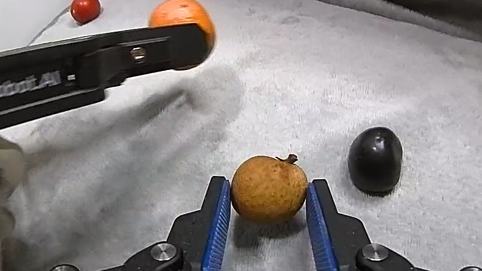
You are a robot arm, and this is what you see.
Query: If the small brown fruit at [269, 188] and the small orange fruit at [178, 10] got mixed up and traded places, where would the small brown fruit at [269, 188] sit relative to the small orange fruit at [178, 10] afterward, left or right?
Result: left
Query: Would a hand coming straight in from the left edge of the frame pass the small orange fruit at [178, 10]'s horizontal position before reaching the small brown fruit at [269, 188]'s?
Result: yes
